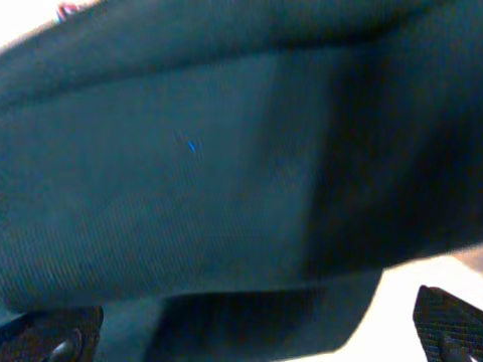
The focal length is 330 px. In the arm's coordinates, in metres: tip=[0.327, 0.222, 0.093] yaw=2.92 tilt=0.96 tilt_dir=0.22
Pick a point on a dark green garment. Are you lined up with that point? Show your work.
Dark green garment: at (420, 156)
Spot straight below the gripper: (367, 224)
Offset right in the picture ≈ -0.003 m
Offset up in the picture ≈ 0.016 m
Picture right, in the arm's axes = (cos(yaw), sin(yaw)) = (cos(2.92), sin(2.92)) = (-0.976, 0.220)
Picture up, in the arm's axes = (-sin(yaw), cos(yaw)) = (-0.220, -0.976)
Move = offset right · picture right + offset up · picture up = -0.003 · (-0.976, 0.220) + 0.016 · (-0.220, -0.976) = (-0.001, -0.016) m
Target = tip + move = (0.327, 0.222) + (-0.001, -0.016) = (0.326, 0.206) m
Length of the move = √((-0.001)² + (-0.016)²) = 0.016 m
Lined up (within 0.02 m)? 0.016 < 0.02, so yes
